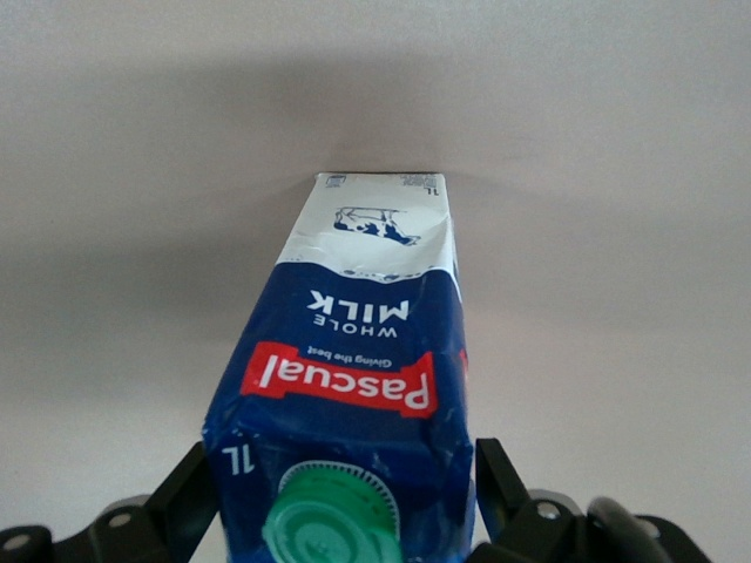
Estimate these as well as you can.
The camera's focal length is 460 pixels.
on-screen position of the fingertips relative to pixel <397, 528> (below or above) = Above.
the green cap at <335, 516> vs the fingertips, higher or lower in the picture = Lower.
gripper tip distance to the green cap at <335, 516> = 6 cm.
